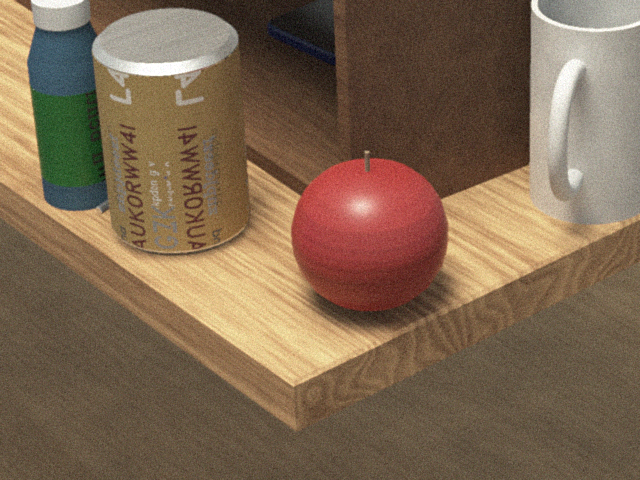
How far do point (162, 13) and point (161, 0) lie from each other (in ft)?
0.86

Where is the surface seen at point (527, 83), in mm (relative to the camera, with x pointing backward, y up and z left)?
(-1110, 84, -112)

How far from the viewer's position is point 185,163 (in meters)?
1.04

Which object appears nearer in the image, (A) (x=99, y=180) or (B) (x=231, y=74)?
(B) (x=231, y=74)

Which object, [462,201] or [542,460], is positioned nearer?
[462,201]

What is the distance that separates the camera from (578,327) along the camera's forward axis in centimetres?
211.0

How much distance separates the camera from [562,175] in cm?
102.9

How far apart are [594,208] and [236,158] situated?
0.19 m

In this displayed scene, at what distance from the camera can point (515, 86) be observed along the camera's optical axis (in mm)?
1106

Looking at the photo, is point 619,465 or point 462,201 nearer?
point 462,201

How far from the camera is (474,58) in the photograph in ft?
3.54

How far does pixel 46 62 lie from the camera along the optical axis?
1073 millimetres

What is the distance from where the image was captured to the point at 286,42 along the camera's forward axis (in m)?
1.26

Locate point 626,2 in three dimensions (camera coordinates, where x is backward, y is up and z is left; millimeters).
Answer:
(-1074, 124, -160)

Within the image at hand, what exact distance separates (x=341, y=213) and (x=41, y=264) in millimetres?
1326

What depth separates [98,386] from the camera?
205.5cm

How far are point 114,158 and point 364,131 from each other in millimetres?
128

